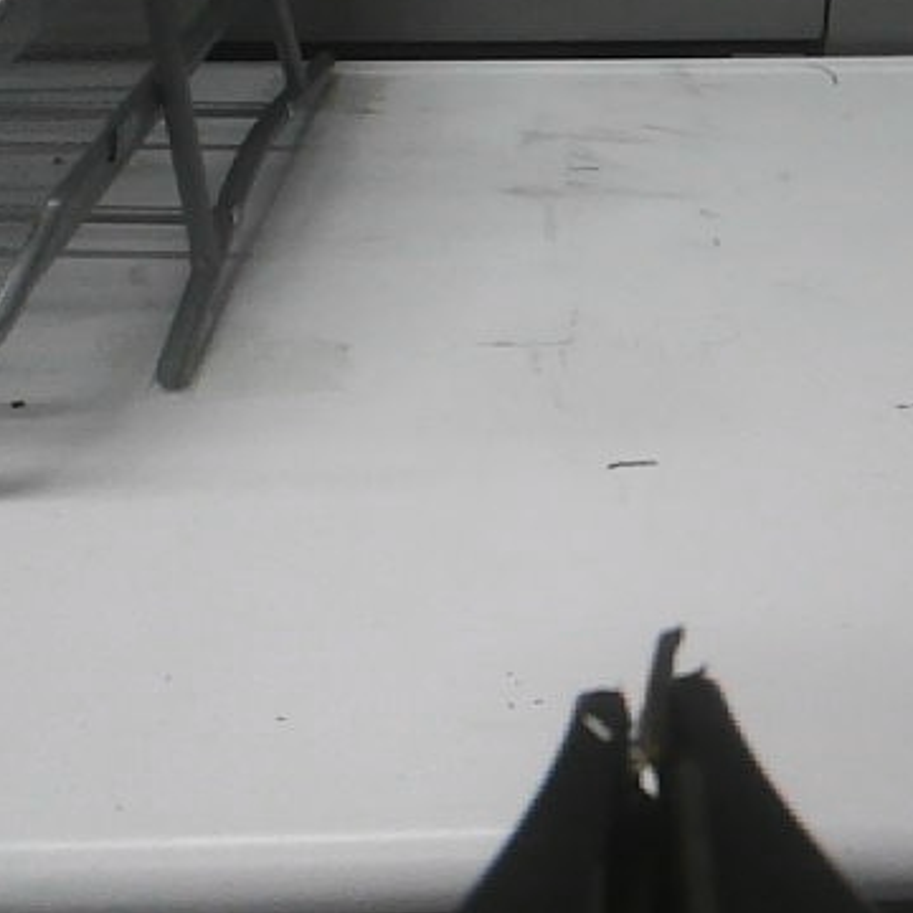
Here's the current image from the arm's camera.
Moving straight along its axis, the tool tip reaches the level of the rack located at (26,11) after 0.269 m.
The TCP must translate sideways to align with the rack located at (26,11), by 0.172 m left.
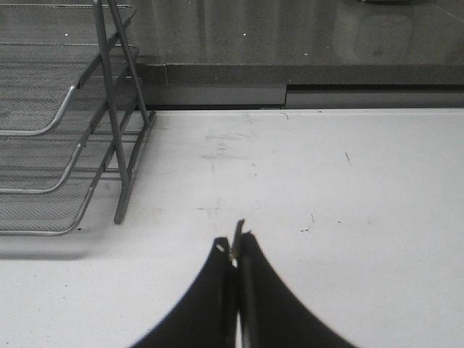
Moving straight along its axis, the tool tip reaches the level of the rack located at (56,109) after 0.277 m.
The TCP must translate sideways to align with the rack, by 0.187 m left.
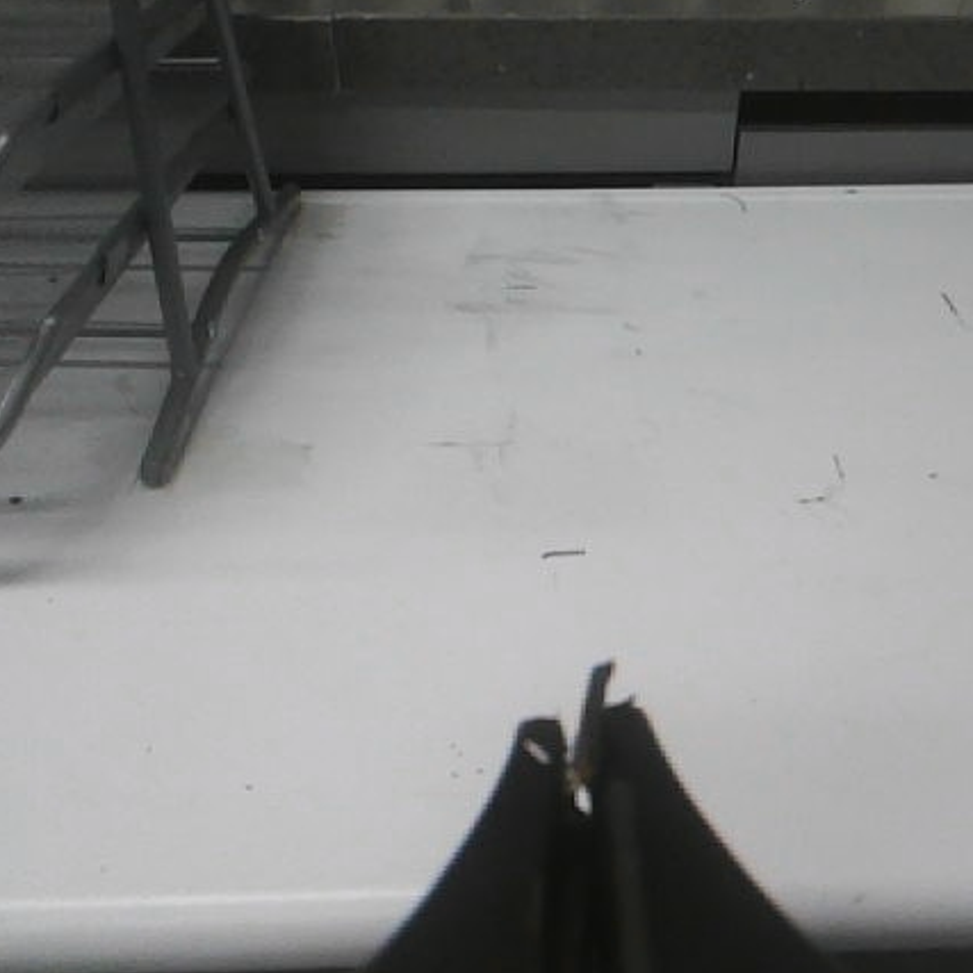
Moving straight along its axis, the tool tip reaches the level of the rack located at (10,187) after 0.257 m.
The TCP must translate sideways to align with the rack located at (10,187), by 0.175 m left.
